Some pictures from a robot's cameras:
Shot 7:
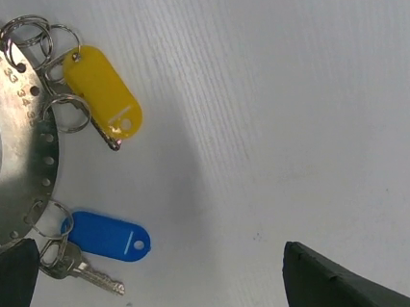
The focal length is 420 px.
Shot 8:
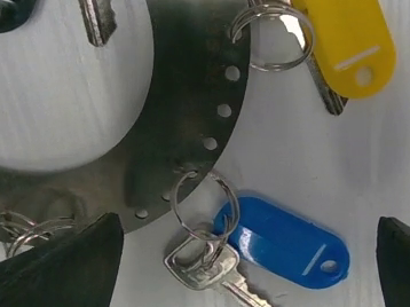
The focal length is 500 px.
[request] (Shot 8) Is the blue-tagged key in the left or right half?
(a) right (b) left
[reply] a
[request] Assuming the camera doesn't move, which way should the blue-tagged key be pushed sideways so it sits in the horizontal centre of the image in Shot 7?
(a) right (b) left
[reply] a
